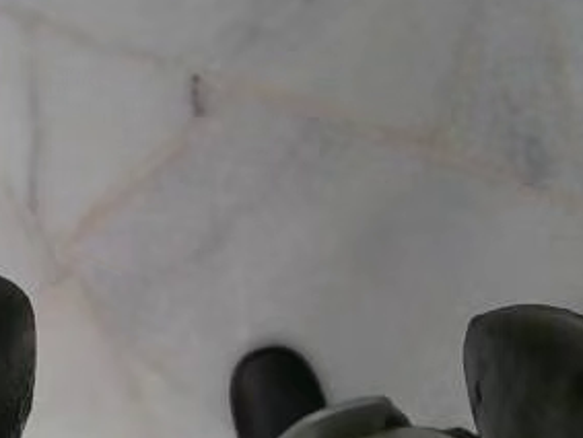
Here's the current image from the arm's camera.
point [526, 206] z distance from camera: 0.654 metres
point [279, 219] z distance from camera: 0.634 metres
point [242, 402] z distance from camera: 0.611 metres
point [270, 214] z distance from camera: 0.634 metres
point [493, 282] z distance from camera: 0.648 metres
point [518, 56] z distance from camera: 0.661 metres
